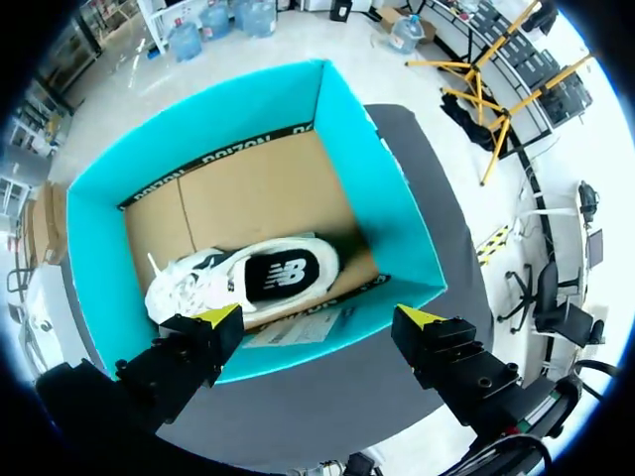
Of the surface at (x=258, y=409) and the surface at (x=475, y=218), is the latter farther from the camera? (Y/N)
Y
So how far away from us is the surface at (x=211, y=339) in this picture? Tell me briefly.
The depth is 0.074 meters.
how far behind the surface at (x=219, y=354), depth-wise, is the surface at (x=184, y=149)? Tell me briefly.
0.156 meters, approximately.
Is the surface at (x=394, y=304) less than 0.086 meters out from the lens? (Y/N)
N
